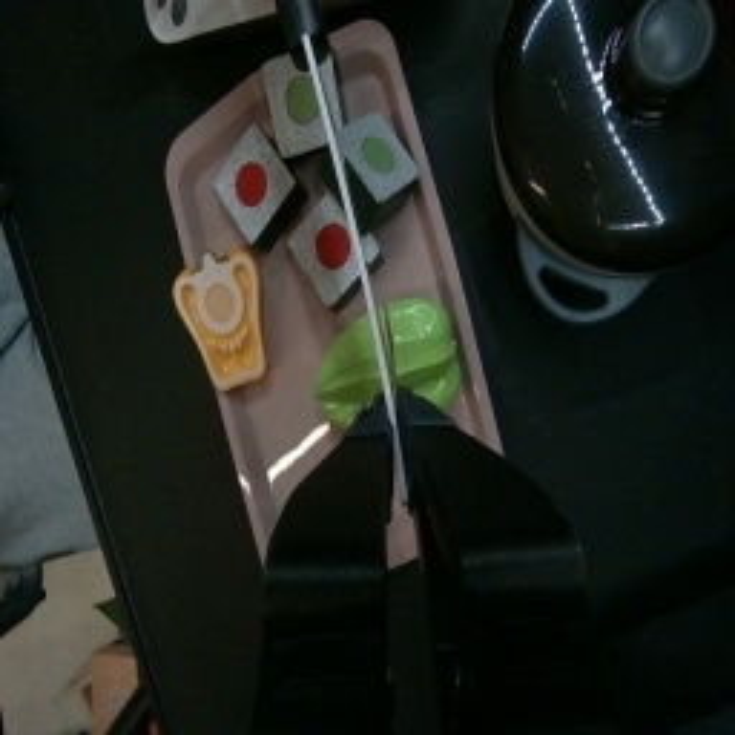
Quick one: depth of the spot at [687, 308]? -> 22.1 centimetres
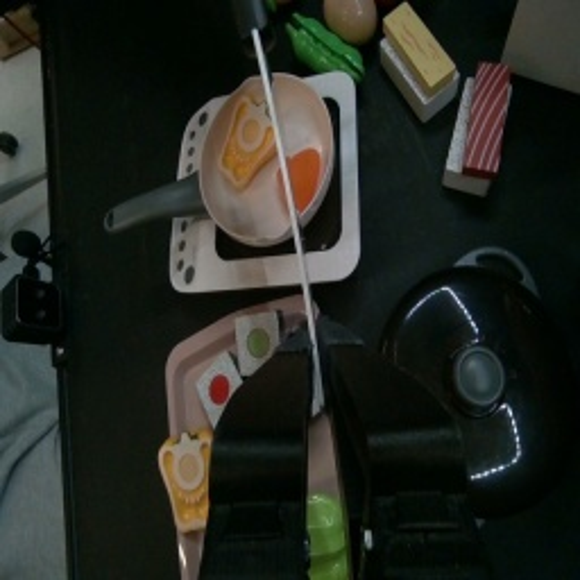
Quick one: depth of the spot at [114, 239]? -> 40.4 centimetres
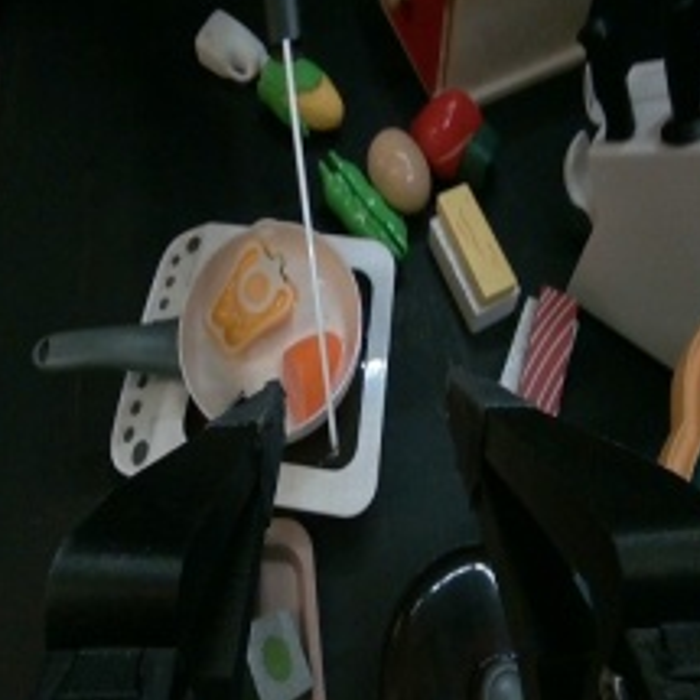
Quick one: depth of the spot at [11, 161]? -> 50.4 centimetres
